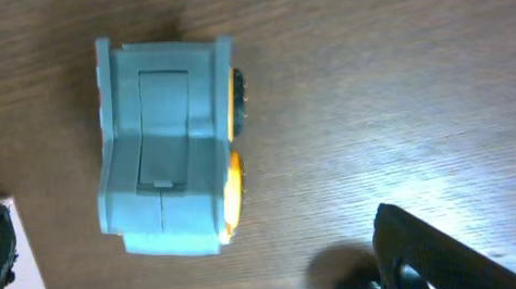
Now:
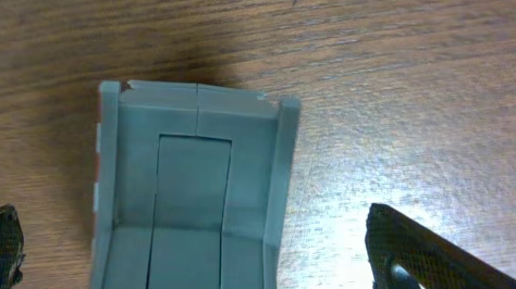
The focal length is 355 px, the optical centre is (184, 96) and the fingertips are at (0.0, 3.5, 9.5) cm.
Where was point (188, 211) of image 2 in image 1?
[164, 124]
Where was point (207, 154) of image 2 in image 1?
[172, 82]
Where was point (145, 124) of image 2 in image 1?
[128, 64]
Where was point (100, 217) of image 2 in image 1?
[105, 133]
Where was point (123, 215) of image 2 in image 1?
[120, 131]
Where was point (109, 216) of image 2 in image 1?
[111, 132]
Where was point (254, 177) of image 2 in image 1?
[204, 94]
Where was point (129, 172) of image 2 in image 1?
[120, 99]
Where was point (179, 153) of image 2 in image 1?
[153, 84]
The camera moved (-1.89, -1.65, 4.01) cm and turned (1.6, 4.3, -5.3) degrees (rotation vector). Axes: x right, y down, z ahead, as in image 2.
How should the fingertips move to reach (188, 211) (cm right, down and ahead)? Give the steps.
Same point in image 1: (164, 124)
Lens distortion: small
With the camera's turn undone = (164, 124) rotated by (-1.6, -4.3, 5.3) degrees = (134, 131)
Shift in y = 131 - 211 = -80 px
Pixels from centre = 131 - 96 = 35 px
Depth = (focal length × move down - pixels from centre × move ahead) / shift = (355 × (-1.65) - 35 × 4.01) / (-80) = (-585.75 - 140.35) / (-80) = -726.1 / (-80) = 9.1 cm
Right of the camera = (x - centre x) × depth / focal length = (188 - 184) × 9.1 / 355 = 0.1 cm
Down from the camera = (y - centre y) × depth / focal length = (211 - 96) × 9.1 / 355 = 2.9 cm
Offset = (right, down, depth) - fingertips = (0.1, 2.9, 9.1) - (0.0, 3.5, 9.5) = (0.1, -0.6, -0.4) cm
Is that point where the fingertips would close? yes
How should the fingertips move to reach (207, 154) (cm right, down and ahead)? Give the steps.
Same point in image 1: (172, 82)
Lens distortion: small
With the camera's turn undone = (172, 82) rotated by (-1.6, -4.3, 5.3) degrees = (146, 90)
Shift in y = 90 - 154 = -64 px
Pixels from centre = 90 - 96 = -6 px
Depth = (focal length × move down - pixels from centre × move ahead) / shift = (355 × (-1.65) - (-6) × 4.01) / (-64) = (-585.75 - (-24.06)) / (-64) = -561.69 / (-64) = 8.8 cm
Right of the camera = (x - centre x) × depth / focal length = (207 - 184) × 8.8 / 355 = 0.6 cm
Down from the camera = (y - centre y) × depth / focal length = (154 - 96) × 8.8 / 355 = 1.4 cm
Offset = (right, down, depth) - fingertips = (0.6, 1.4, 8.8) - (0.0, 3.5, 9.5) = (0.6, -2.1, -0.7) cm
Is that point where the fingertips would close? no
